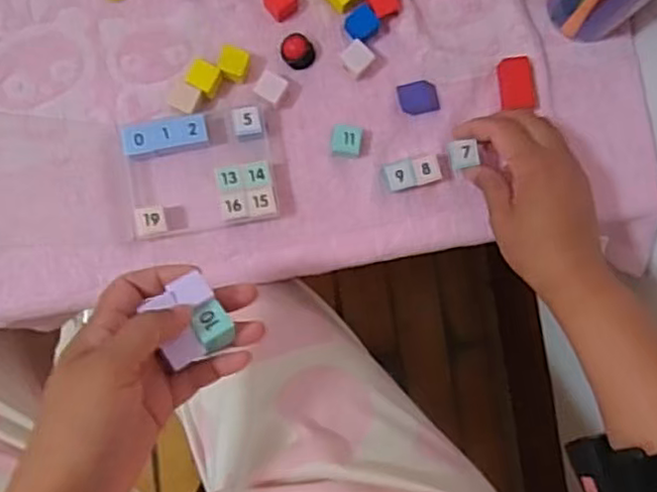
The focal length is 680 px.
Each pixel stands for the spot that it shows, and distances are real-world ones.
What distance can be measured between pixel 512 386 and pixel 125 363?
0.839 m

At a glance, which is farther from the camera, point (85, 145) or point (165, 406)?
point (85, 145)

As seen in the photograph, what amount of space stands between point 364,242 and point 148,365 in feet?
0.703

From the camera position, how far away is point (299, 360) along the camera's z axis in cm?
49.8

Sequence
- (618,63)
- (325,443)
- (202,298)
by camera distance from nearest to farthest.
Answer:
(202,298), (325,443), (618,63)

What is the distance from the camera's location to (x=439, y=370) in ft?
3.575

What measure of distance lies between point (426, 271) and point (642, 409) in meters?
0.681

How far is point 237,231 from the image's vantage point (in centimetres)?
53.3

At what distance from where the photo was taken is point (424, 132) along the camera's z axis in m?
0.550

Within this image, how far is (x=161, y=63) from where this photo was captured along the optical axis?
545 mm

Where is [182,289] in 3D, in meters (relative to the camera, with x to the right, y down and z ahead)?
(-0.084, 0.025, 0.391)

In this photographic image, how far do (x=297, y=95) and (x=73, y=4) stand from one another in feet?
0.629

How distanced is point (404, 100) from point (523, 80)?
0.098 m

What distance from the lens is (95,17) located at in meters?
0.547

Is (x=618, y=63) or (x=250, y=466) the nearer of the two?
(x=250, y=466)

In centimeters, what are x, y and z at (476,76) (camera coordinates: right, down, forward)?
(12.0, -13.8, 55.5)

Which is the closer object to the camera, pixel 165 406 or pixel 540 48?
pixel 165 406

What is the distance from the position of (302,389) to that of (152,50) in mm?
291

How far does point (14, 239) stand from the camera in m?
0.526

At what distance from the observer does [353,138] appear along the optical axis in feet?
1.713

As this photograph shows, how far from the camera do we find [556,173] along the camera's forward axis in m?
0.452

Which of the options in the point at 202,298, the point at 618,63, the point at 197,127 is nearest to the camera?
the point at 202,298

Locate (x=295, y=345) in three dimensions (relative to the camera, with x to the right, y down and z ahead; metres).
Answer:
(-0.025, 0.075, 0.512)
